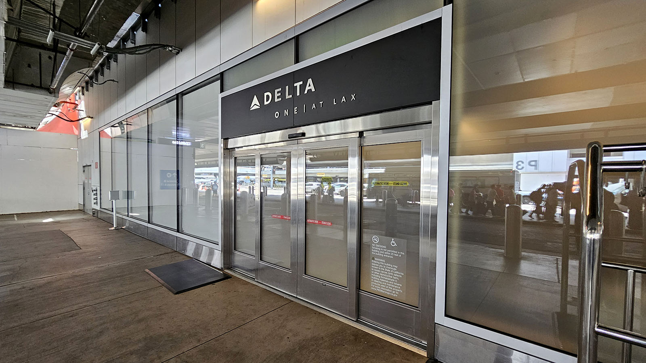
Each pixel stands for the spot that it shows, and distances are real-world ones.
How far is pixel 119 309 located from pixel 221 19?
5291 millimetres

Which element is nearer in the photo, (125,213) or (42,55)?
(42,55)

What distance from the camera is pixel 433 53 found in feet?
9.22

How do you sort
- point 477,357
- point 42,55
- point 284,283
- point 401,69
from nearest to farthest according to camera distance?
point 477,357, point 401,69, point 284,283, point 42,55

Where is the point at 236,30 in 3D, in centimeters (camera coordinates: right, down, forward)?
(-162, -282, 517)

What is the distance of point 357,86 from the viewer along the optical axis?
341 cm

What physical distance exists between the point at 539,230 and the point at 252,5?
17.2ft

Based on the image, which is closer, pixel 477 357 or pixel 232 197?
pixel 477 357

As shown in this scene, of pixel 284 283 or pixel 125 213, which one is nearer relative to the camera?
pixel 284 283

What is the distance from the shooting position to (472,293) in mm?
2662

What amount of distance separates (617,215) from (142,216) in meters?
10.5

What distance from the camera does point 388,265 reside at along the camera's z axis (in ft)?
10.8

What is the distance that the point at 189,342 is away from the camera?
10.2ft

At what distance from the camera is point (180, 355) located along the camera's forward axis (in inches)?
113

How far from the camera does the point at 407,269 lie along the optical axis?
3.15 metres

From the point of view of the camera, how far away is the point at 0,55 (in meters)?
6.70

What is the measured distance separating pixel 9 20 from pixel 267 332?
7.82m

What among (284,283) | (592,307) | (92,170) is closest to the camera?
(592,307)

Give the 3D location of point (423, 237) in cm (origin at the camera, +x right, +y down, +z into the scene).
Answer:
(107, 60, 293)

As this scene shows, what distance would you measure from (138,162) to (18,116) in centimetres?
784

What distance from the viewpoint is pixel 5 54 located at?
7.19 metres

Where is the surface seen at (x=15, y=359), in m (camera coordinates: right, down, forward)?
(-3.13, 1.82, 2.82)

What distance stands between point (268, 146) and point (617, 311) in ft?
14.6
